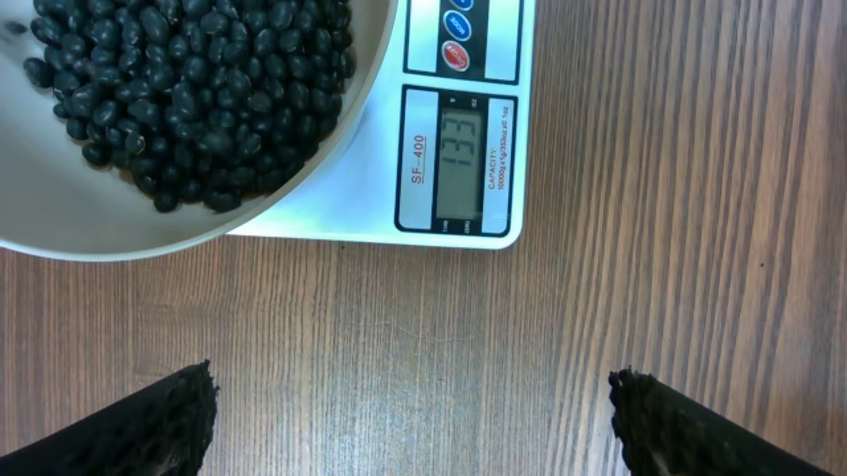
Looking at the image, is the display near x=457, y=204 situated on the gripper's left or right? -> right
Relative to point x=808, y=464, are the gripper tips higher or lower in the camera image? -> Higher.
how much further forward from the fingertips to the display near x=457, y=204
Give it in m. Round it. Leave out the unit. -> 0.12
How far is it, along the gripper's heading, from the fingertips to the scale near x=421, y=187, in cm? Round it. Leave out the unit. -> 12
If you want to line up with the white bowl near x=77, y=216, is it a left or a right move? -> left
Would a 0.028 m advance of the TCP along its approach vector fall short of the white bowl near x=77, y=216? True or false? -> True.
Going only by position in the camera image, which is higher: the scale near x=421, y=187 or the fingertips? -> The scale near x=421, y=187.
